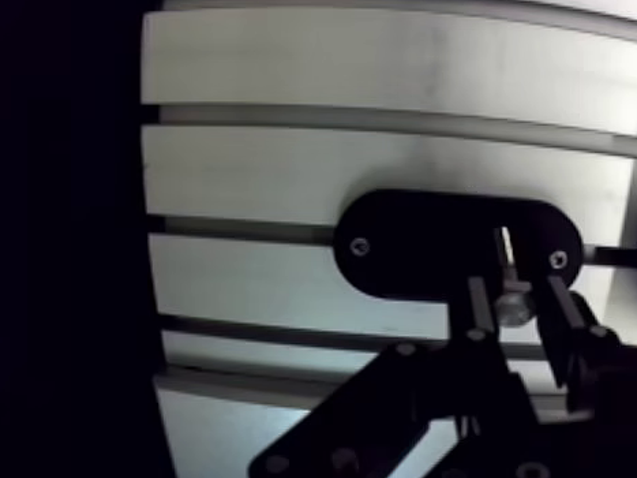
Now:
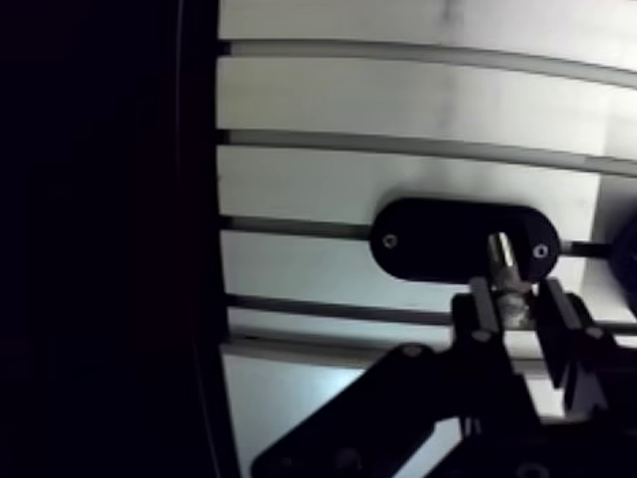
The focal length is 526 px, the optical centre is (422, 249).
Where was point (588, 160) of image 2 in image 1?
[617, 141]
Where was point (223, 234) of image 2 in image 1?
[152, 238]
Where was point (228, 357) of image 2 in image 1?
[165, 392]
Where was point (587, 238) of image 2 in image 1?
[615, 242]
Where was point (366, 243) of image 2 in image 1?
[329, 250]
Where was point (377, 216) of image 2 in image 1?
[343, 213]
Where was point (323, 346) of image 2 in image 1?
[281, 379]
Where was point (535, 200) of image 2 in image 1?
[550, 192]
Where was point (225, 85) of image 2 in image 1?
[154, 47]
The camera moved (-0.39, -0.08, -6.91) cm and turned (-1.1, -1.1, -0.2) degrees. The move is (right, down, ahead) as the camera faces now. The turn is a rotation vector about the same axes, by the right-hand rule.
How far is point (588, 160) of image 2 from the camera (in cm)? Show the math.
In image 1: (617, 141)
Lens distortion: too large to triangulate
Depth by eye ≈ 28.2 cm
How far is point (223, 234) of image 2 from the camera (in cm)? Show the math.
In image 1: (152, 238)
Lens distortion: too large to triangulate
Depth by eye ≈ 29.0 cm
